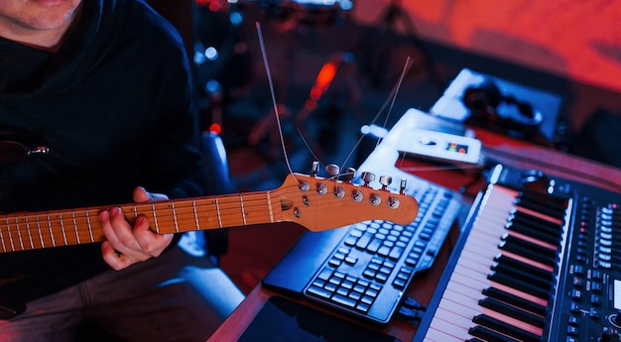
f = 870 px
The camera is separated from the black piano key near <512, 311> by one hundred twelve centimetres.
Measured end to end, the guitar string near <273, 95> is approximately twenty-two centimetres.
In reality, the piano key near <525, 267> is one centimetre wide.
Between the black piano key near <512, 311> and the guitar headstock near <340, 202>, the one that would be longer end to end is the guitar headstock.
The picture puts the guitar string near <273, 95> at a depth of one hundred thirteen centimetres.
